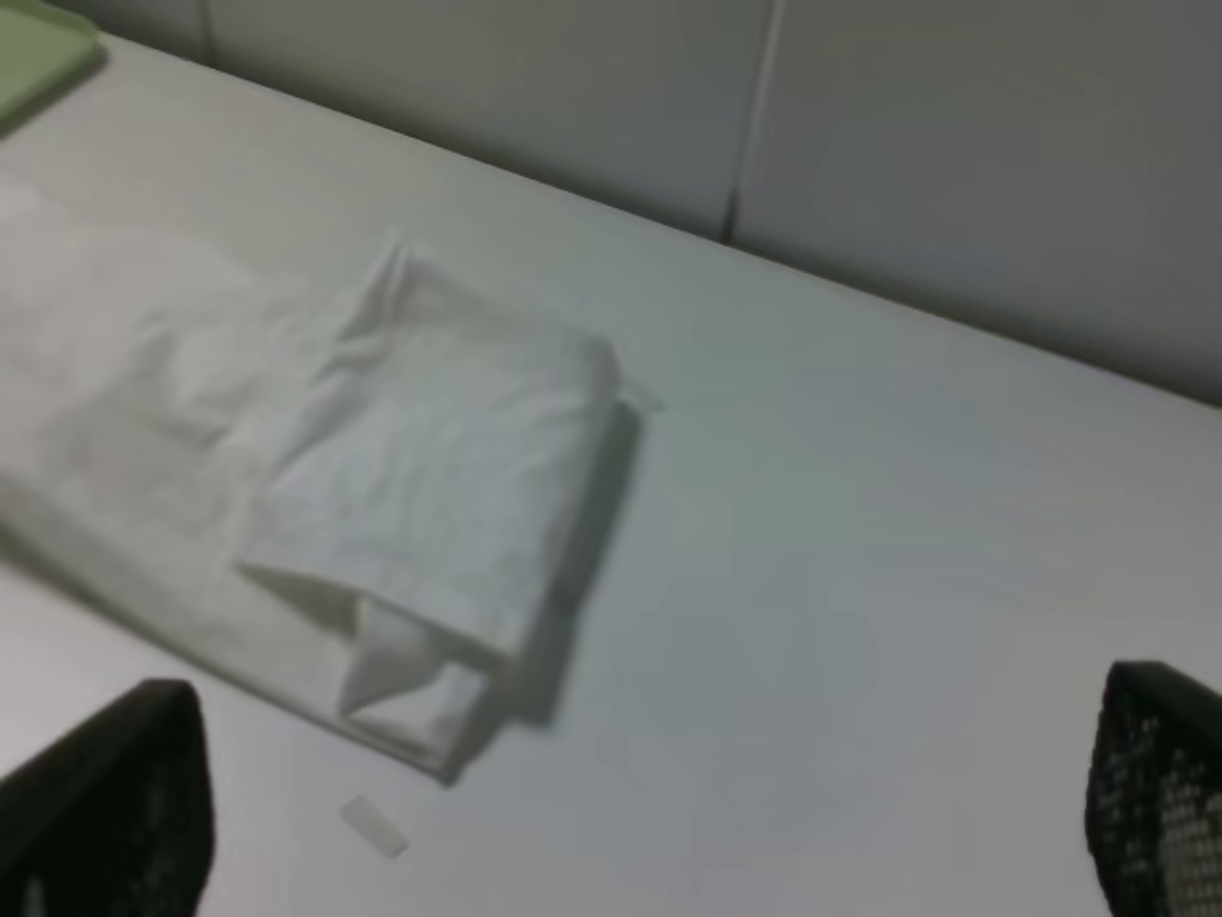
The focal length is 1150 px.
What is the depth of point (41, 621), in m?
0.477
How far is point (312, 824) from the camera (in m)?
0.419
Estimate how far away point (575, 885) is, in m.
0.415
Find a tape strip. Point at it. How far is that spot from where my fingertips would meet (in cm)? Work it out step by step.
Where the fingertips would meet: pixel (651, 761), depth ≈ 12.0 cm
Tape strip: pixel (375, 826), depth ≈ 42.0 cm
Forward = object depth - fingertip depth = 42.0 - 12.0 = 30.0 cm
Right of the fingertips ≈ -8.9 cm
Down from the fingertips ≈ 10.0 cm
Straight-line distance = √(forward² + right² + down²) = √(30.0² + (-8.9)² + 10.0²) = 32.9 cm
